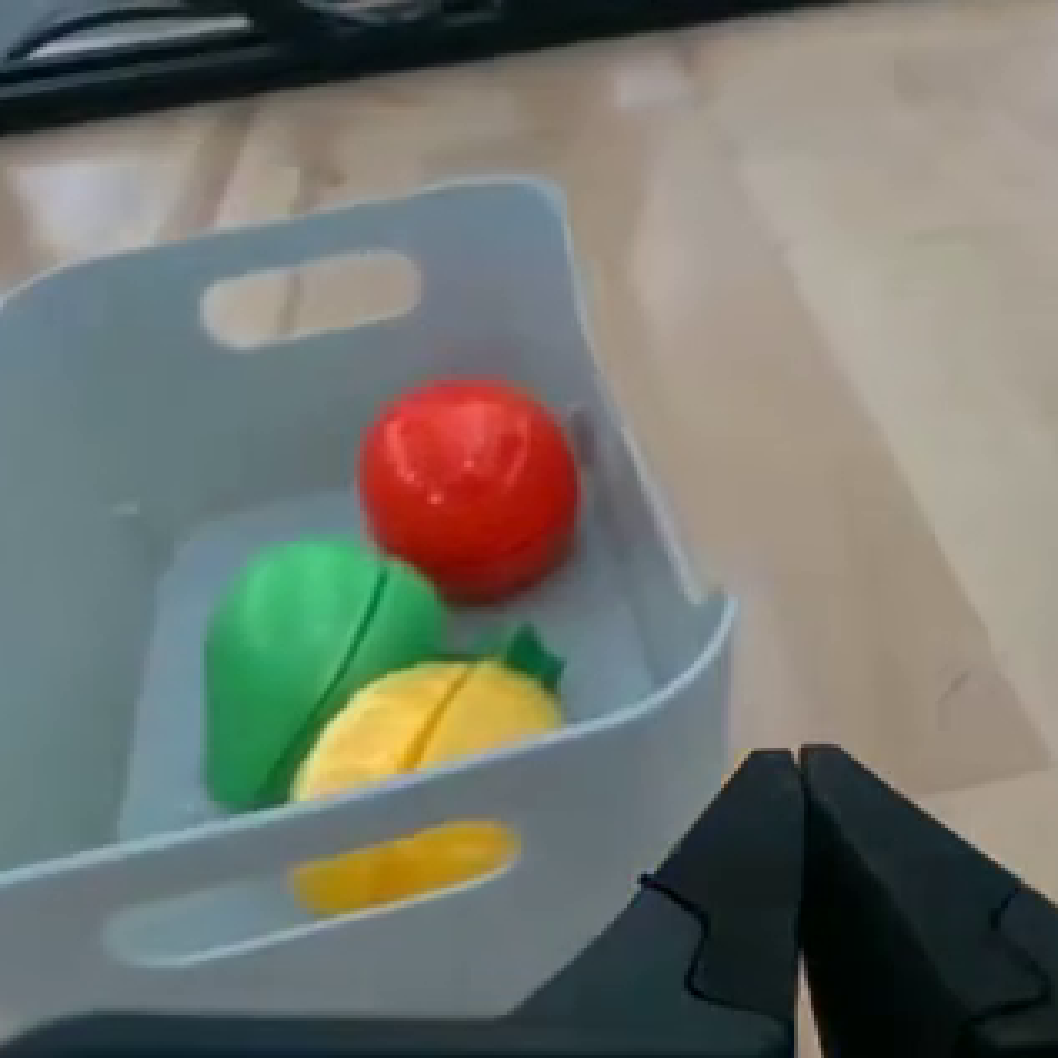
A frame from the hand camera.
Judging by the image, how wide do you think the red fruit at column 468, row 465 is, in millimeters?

50 mm.

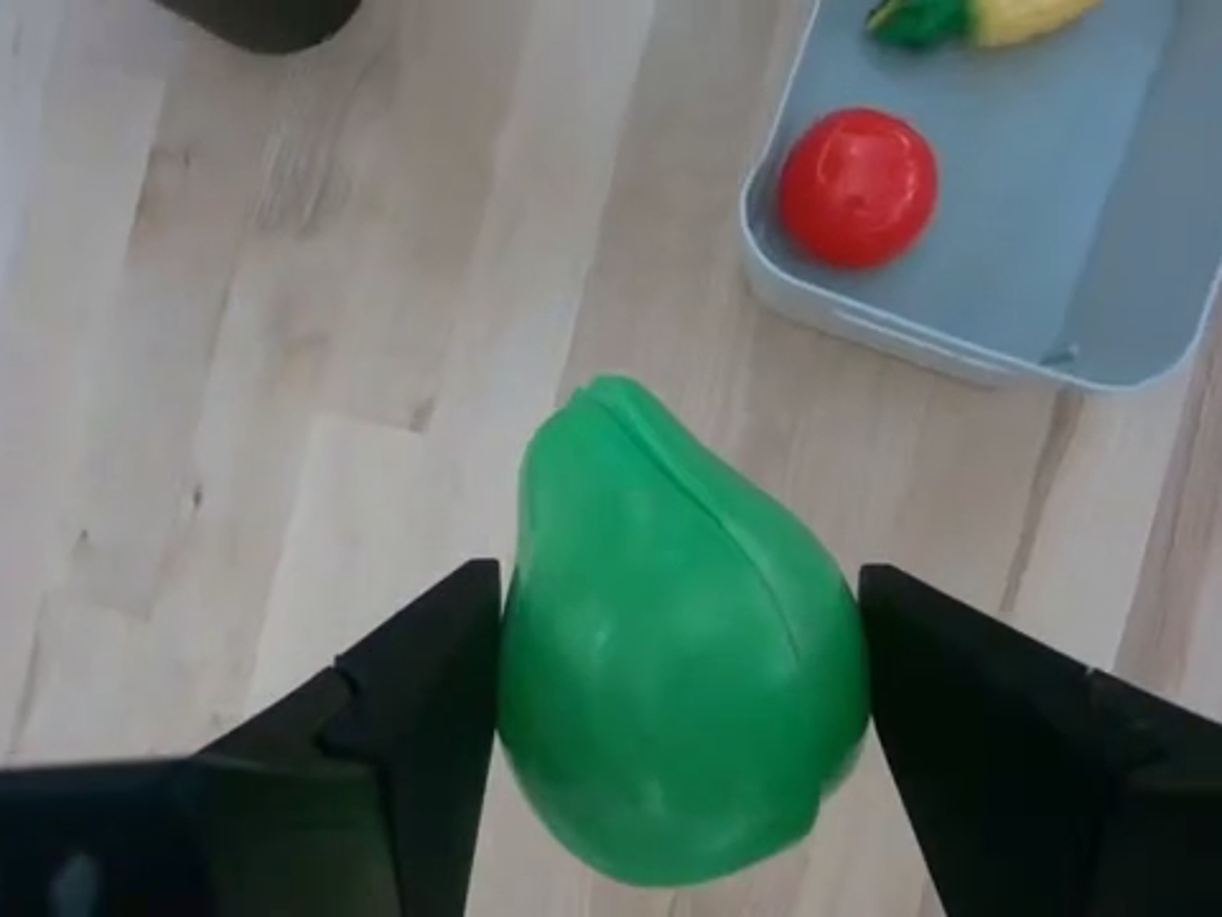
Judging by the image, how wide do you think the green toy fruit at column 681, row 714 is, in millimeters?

46 mm.

